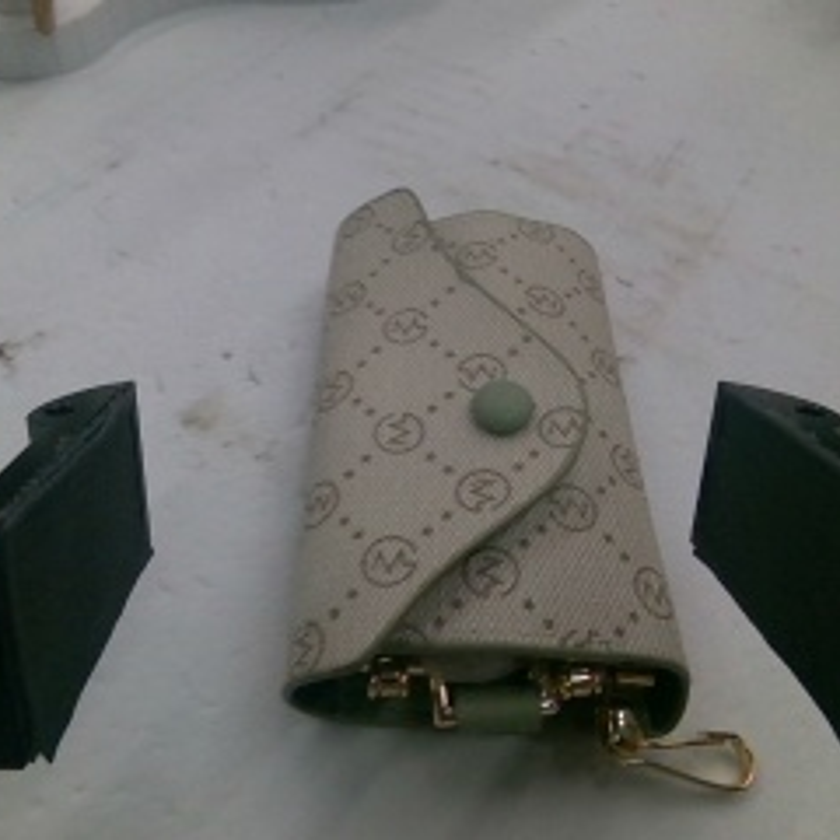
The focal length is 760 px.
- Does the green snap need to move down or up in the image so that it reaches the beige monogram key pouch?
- Down
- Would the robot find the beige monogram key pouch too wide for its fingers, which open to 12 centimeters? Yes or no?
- No
